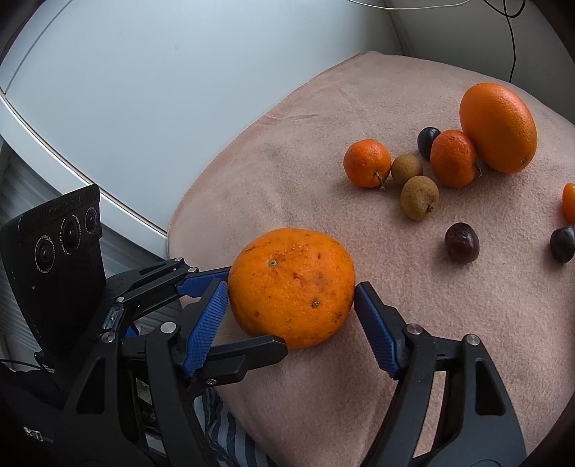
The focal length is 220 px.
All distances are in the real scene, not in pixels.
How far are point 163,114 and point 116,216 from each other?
0.162m

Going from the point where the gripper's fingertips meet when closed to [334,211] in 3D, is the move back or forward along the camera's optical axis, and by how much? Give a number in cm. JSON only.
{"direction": "forward", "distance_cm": 3.8}

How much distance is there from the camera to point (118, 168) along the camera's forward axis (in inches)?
9.04

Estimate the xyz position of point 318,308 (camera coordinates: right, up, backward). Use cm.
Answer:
(1.4, -3.7, -9.7)

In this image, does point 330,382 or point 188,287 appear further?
point 188,287

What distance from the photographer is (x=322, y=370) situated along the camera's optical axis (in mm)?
112

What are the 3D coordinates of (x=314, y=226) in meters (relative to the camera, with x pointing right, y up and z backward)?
(0.020, 0.001, -0.171)

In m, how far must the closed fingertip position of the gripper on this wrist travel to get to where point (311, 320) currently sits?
0.036

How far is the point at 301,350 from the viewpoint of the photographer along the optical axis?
125mm

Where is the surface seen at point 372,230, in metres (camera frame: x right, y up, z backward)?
(0.057, -0.003, -0.144)

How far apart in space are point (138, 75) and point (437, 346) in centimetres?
36.1

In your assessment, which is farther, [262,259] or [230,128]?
[230,128]

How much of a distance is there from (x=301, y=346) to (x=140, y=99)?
312mm

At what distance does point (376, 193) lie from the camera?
0.516 feet

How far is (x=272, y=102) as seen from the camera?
299mm

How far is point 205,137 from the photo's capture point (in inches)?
11.02

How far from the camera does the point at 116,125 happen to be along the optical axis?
19.8 cm

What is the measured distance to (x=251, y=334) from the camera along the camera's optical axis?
104 mm

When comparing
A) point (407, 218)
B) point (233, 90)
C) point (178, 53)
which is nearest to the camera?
point (407, 218)

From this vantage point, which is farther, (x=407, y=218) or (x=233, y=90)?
(x=233, y=90)

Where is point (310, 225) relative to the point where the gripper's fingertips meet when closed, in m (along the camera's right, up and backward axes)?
(0.016, 0.038, -0.044)

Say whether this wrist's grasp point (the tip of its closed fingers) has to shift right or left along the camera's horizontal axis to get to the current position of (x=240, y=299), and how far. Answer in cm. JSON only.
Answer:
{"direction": "left", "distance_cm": 2.5}

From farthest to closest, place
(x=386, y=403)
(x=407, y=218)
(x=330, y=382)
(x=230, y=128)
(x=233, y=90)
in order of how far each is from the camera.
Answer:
1. (x=230, y=128)
2. (x=233, y=90)
3. (x=407, y=218)
4. (x=330, y=382)
5. (x=386, y=403)

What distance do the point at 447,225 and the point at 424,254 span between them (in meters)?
0.027

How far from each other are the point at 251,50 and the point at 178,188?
0.754 feet

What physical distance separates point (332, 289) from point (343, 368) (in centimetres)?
5.4

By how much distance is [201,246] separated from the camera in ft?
0.758
